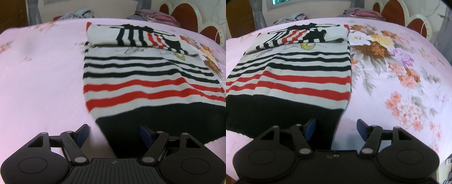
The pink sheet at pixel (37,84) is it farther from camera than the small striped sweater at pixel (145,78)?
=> No
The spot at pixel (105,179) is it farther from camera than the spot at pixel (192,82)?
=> No
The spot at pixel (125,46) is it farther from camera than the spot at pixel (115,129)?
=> Yes
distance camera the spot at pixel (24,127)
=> 5.2 in
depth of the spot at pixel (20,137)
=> 4.7 in
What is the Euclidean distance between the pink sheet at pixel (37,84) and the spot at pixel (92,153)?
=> 6.5 in
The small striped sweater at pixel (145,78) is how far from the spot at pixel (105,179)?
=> 8.4 in
